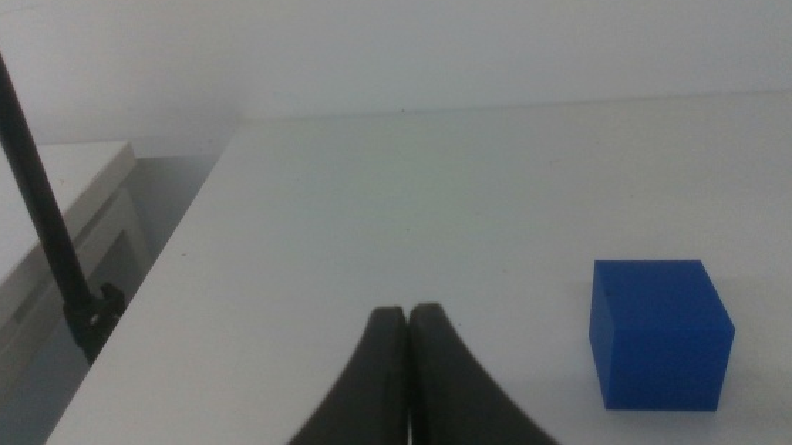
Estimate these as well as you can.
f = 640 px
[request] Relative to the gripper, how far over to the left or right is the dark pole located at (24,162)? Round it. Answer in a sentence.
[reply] The left/right displacement of the dark pole located at (24,162) relative to the tool tip is 24 cm to the left.
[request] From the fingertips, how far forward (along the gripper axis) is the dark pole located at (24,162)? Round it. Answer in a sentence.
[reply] The remaining forward travel before the fingers are even with the dark pole located at (24,162) is 29 cm.
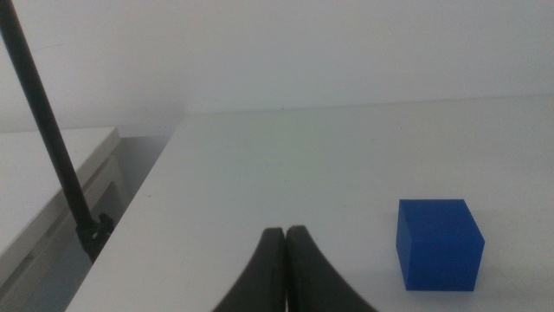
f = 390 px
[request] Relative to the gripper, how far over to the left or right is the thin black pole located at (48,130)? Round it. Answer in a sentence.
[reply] The left/right displacement of the thin black pole located at (48,130) relative to the tool tip is 24 cm to the left.
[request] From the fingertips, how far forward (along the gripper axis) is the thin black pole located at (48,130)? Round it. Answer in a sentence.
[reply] The remaining forward travel before the fingers are even with the thin black pole located at (48,130) is 29 cm.
